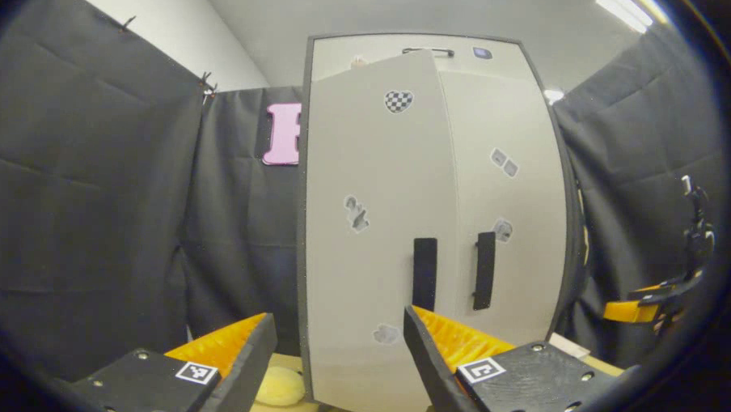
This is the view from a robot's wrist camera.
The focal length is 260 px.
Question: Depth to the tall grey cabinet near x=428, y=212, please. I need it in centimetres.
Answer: About 41.2 cm

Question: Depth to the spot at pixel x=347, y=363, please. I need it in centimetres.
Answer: About 42.7 cm

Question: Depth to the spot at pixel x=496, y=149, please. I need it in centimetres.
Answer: About 43.8 cm

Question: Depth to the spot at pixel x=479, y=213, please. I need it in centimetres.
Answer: About 43.5 cm

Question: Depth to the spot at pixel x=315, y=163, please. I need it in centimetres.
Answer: About 45.9 cm

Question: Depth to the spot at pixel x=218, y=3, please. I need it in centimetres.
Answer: About 120.2 cm

